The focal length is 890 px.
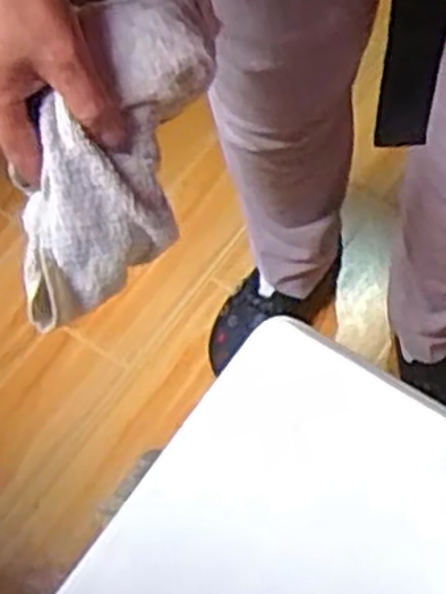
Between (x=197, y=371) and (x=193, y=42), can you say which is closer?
(x=193, y=42)

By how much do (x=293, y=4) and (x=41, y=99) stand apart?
24.7cm

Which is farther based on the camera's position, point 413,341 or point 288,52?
point 413,341

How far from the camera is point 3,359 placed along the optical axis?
1.147m

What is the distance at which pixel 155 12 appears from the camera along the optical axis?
1.696ft

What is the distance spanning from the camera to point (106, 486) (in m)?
1.049

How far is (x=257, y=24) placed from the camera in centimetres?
65.0

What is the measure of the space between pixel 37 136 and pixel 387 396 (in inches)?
9.96

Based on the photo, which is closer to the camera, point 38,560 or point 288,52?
point 288,52

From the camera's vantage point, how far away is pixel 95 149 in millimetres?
496

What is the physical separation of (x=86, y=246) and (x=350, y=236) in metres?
0.670

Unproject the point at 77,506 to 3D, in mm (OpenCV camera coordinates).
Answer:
(-164, 238, 1046)

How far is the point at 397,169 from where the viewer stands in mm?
1147

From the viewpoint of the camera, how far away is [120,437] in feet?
3.516

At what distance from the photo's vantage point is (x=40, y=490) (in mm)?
1063

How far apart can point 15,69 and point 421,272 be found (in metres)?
0.516

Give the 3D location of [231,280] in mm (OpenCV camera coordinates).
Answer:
(12, -21, 1140)

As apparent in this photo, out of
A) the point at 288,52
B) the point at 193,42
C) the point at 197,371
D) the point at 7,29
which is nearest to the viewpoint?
the point at 7,29

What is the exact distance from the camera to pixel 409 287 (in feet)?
2.996

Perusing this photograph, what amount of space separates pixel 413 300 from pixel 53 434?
464 mm

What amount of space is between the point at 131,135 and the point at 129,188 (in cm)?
3.1

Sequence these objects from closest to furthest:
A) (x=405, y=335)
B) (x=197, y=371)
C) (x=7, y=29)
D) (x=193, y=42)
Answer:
1. (x=7, y=29)
2. (x=193, y=42)
3. (x=405, y=335)
4. (x=197, y=371)

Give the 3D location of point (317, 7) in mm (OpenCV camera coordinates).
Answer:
(71, -219, 664)
